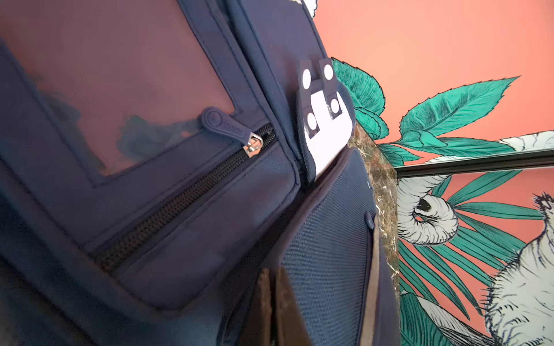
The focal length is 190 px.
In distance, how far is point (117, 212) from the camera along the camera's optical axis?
81mm

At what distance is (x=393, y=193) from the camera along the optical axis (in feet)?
2.004

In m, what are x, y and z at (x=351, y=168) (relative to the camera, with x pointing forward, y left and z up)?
(0.192, -0.078, -0.001)

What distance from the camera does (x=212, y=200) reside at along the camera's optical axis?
106 millimetres

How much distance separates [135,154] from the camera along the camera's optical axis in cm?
8.9

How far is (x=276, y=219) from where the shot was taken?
5.06 inches

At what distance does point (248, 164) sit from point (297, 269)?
6.5 cm

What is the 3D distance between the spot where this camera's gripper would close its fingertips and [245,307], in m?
0.019

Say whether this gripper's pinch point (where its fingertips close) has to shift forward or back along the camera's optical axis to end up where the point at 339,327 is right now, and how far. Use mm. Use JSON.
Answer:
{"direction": "forward", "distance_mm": 38}

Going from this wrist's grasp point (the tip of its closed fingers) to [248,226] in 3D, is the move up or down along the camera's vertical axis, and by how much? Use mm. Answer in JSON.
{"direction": "up", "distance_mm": 19}

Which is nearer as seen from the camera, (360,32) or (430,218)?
(360,32)

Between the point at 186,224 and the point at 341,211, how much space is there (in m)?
0.121

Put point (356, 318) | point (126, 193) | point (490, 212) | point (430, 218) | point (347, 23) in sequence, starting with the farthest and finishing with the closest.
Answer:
point (430, 218) > point (490, 212) > point (347, 23) > point (356, 318) > point (126, 193)

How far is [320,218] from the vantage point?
0.451 ft

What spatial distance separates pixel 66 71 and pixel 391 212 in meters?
0.690

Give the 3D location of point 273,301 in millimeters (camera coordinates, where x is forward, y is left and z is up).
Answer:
(73, 0, -47)

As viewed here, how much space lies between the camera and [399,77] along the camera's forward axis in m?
0.408

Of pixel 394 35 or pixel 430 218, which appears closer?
pixel 394 35

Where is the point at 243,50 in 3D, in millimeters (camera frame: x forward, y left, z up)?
(139, 21, 79)

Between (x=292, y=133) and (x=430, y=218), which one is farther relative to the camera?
(x=430, y=218)

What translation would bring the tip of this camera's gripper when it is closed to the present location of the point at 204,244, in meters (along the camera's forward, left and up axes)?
(0.004, 0.034, 0.015)

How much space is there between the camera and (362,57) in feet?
1.262

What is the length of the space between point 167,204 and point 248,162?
5.1cm

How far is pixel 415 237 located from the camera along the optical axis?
63.4cm

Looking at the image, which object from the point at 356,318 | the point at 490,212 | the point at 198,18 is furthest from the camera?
the point at 490,212

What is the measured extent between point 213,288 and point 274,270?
0.107 feet

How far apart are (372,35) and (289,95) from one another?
306 mm
